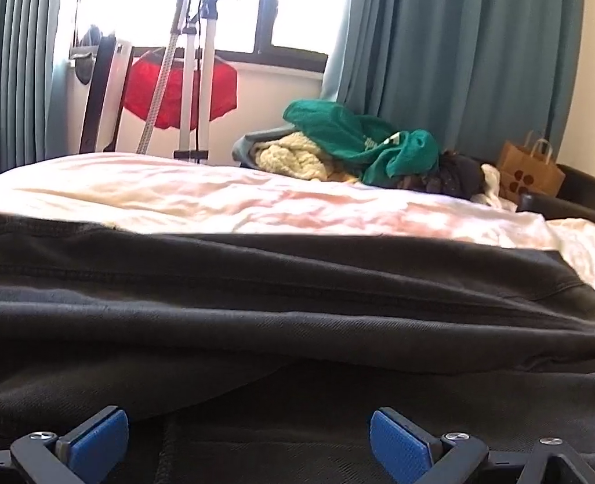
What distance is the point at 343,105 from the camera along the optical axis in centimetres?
171.2

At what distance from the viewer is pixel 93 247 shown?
0.29 metres

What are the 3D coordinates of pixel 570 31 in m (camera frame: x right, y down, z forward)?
(1.494, -1.200, 1.800)

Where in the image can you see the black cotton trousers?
(188, 311)

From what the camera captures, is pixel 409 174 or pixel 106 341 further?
pixel 409 174

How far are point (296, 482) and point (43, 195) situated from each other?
1.564 feet

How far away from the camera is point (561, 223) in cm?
97.8

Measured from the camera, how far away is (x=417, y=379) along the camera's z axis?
0.26 metres

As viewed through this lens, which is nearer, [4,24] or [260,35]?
[4,24]

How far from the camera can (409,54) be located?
1762 mm

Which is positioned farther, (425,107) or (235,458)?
(425,107)

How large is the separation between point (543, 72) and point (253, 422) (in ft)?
7.81

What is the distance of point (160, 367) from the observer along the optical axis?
0.636ft

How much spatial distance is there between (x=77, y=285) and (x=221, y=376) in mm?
142

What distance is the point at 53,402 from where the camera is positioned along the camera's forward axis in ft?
0.51

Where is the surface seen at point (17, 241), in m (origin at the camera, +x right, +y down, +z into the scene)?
(-0.210, -0.007, 0.280)

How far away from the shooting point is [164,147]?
4.809 ft

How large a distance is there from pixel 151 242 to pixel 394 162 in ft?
4.30
